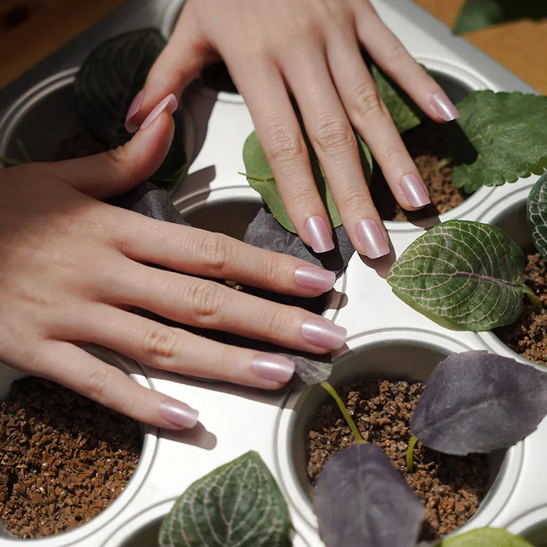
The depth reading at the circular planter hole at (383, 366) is 25.0 cm.
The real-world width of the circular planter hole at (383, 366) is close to 7.0 cm.
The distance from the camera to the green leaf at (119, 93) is 28.0 cm.
